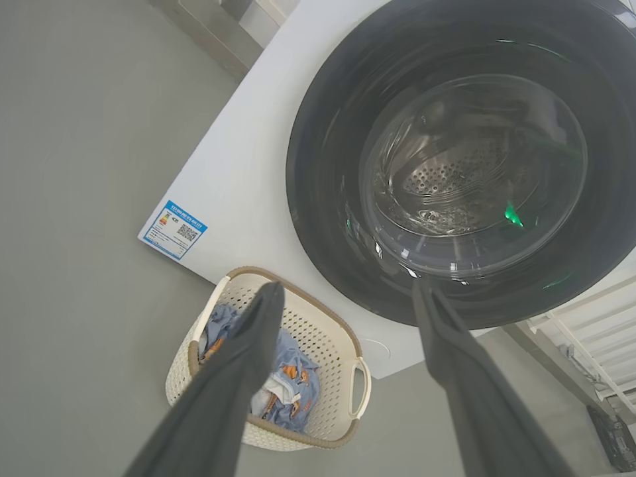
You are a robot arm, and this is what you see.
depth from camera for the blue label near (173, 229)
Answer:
~0.536 m
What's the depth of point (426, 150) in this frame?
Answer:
~0.443 m
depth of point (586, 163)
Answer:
~0.369 m
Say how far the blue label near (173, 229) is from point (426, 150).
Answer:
~0.399 m
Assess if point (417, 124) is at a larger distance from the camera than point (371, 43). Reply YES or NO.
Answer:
YES
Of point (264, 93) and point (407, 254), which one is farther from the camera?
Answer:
point (407, 254)
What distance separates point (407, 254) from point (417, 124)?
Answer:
~0.211 m
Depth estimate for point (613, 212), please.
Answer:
~0.380 m
